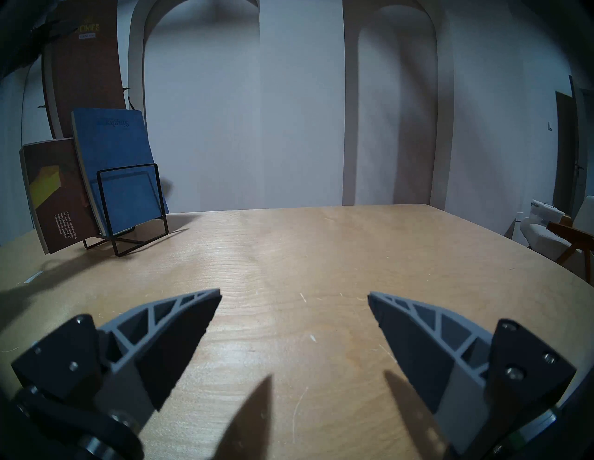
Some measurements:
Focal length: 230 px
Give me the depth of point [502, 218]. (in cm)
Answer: The depth is 164cm.
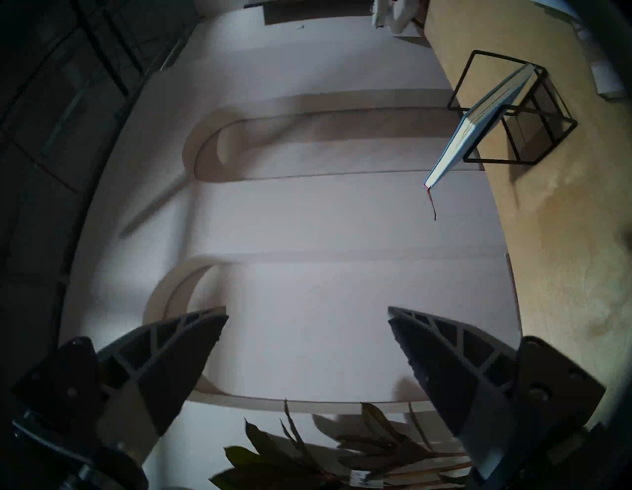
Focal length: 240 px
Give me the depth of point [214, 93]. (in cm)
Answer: The depth is 193cm.
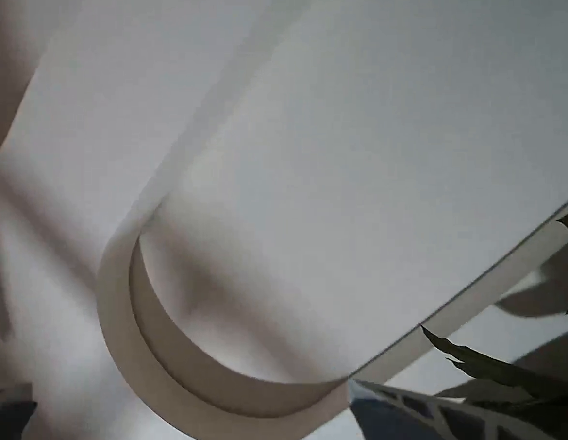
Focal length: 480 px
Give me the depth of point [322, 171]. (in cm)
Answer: The depth is 130cm.
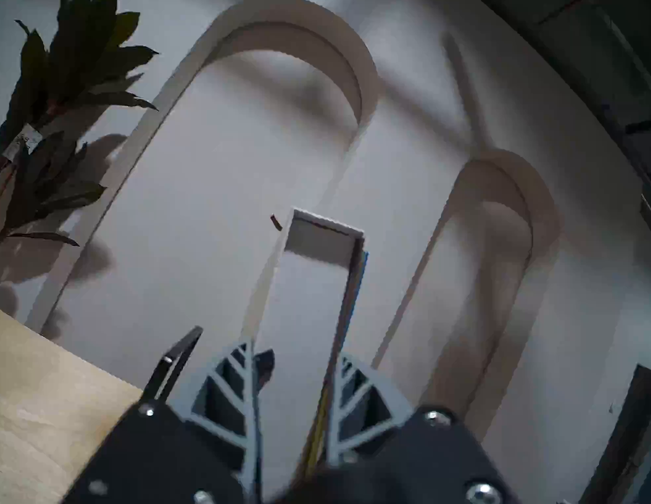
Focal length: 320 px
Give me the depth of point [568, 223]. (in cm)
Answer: The depth is 180cm.
